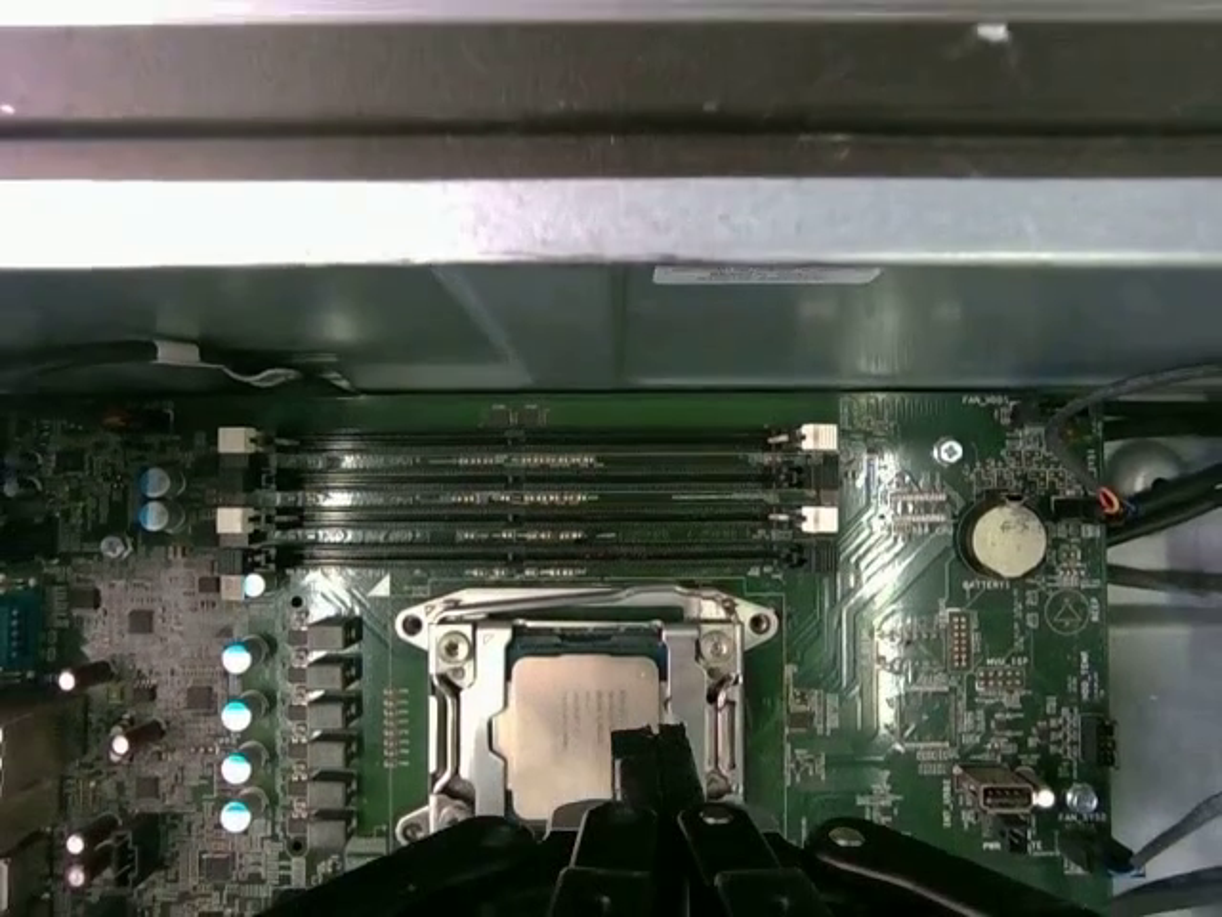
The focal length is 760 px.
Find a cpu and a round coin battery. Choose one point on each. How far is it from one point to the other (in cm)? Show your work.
Cpu: pixel (562, 725), depth ~ 19.7 cm
Round coin battery: pixel (1003, 539), depth ~ 20.0 cm
Offset across the image ~ 12.6 cm
Depth offset = 20.0 - 19.7 = 0.3 cm
Straight-line distance = sqrt(offset across the image**2 + depth offset**2) = sqrt(12.6**2 + 0.3**2) = 12.6 cm
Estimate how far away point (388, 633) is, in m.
0.205
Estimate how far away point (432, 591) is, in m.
0.205
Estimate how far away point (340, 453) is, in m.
0.204
